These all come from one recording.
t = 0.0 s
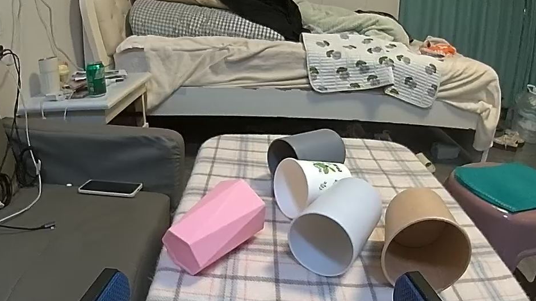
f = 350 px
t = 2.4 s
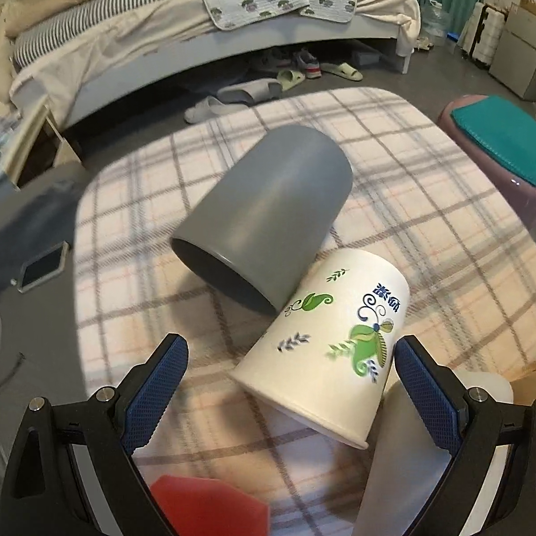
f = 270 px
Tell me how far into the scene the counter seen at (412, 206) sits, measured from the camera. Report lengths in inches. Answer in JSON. {"value_in": 7.9}
